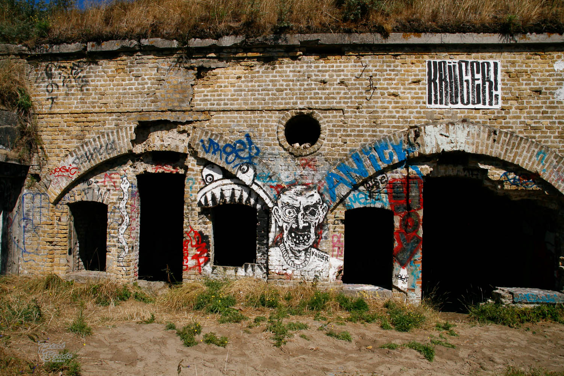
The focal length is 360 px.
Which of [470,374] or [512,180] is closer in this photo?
[470,374]

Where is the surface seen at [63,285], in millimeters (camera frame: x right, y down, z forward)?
(-4716, 2096, 7684)

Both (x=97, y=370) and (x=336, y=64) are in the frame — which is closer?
(x=97, y=370)

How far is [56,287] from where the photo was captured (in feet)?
25.1

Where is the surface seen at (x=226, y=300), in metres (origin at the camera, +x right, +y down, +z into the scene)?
(-1.08, 2.21, 6.98)

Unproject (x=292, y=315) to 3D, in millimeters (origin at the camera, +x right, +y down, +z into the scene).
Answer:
(204, 2424, 6766)

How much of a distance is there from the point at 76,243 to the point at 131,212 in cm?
174

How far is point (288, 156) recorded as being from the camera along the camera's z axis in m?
7.56

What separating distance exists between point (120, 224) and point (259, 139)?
12.0ft

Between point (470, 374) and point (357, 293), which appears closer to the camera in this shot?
point (470, 374)

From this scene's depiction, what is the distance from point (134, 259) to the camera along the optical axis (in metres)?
8.11

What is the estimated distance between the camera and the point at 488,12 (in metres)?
7.43

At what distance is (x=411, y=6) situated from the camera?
7.82 metres

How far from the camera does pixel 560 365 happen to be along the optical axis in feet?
17.6

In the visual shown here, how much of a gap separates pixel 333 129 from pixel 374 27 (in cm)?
227

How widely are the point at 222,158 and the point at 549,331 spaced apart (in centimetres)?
703

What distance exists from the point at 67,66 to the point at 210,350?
7.06 meters

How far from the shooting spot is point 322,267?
7.36 m

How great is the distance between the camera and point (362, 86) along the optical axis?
749 cm

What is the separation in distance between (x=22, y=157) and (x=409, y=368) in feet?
29.0

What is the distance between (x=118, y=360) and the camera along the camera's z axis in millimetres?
5199
